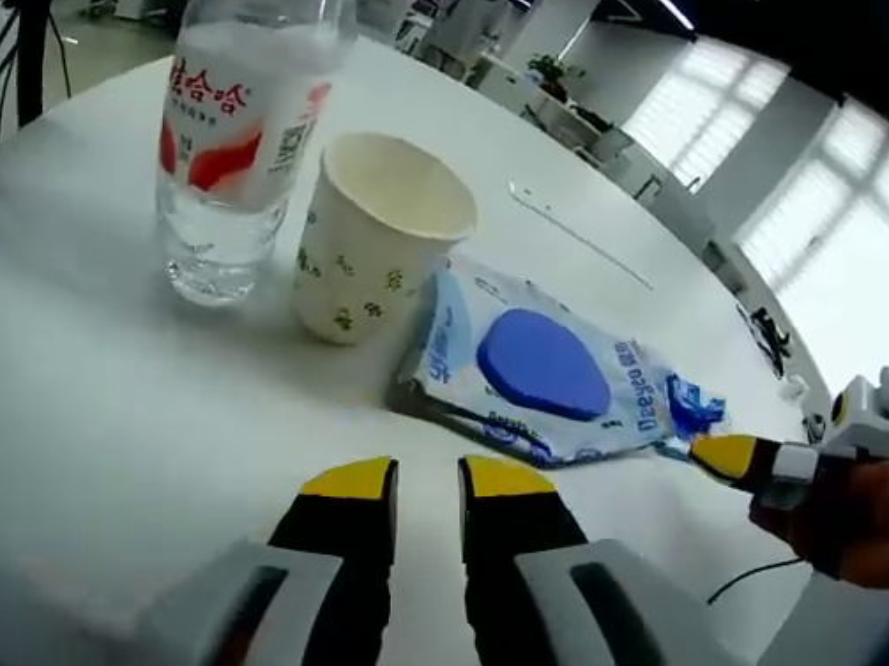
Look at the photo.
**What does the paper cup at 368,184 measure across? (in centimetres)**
5.2

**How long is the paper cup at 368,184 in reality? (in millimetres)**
96

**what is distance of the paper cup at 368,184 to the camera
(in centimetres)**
15.8

